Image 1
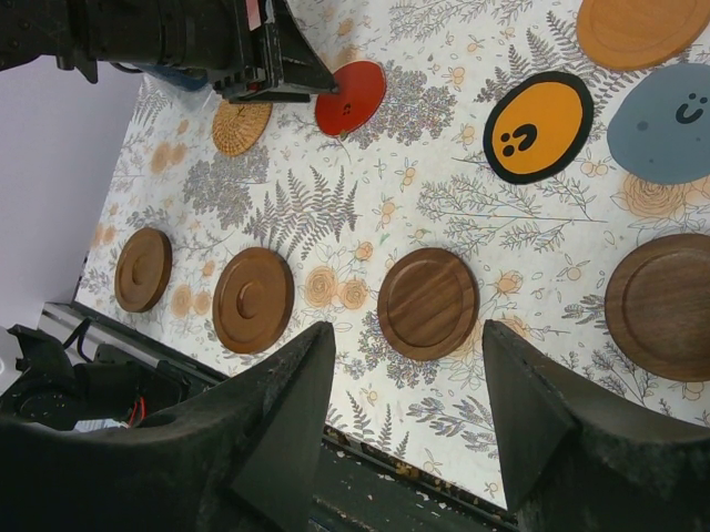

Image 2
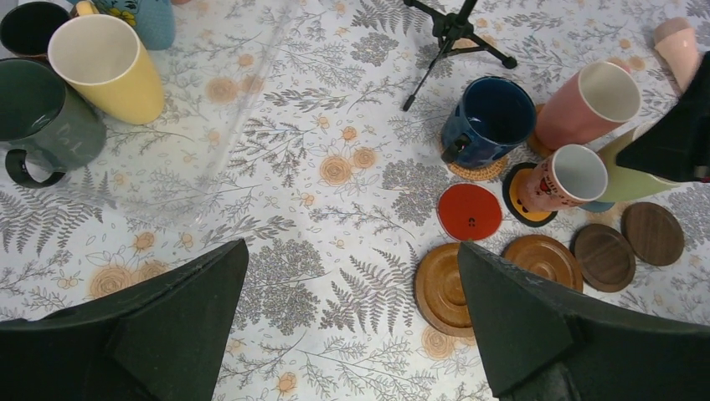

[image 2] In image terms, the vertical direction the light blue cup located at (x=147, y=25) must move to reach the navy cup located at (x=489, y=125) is down.
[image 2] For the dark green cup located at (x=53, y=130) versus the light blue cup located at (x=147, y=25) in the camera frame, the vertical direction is down.
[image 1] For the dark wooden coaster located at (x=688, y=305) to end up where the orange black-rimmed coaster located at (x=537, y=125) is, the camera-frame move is 7.1 centimetres left, 13.1 centimetres up and 7.8 centimetres forward.
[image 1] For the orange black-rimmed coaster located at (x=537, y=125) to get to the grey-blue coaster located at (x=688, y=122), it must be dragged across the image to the right.
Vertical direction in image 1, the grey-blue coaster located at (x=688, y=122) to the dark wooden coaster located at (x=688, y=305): down.
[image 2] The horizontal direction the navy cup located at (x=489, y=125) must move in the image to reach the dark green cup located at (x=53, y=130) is left.
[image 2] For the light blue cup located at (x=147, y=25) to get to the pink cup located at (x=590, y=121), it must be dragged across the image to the right.
